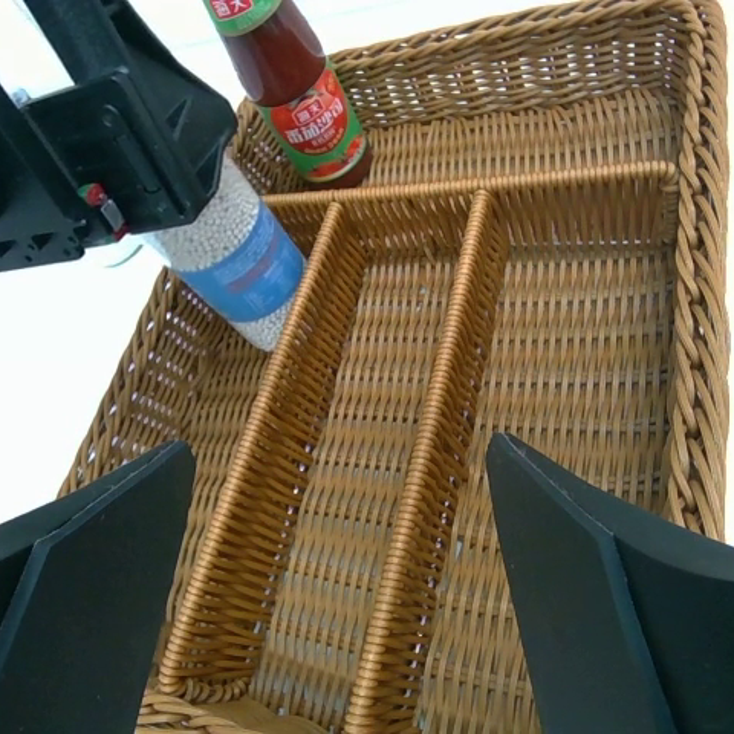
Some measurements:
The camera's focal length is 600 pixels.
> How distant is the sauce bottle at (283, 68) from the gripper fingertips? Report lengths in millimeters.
261 mm
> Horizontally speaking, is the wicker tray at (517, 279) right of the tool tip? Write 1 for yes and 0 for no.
1
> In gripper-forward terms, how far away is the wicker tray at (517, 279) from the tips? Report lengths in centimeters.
16.4 cm
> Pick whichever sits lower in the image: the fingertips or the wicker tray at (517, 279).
the fingertips
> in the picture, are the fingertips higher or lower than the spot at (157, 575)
higher
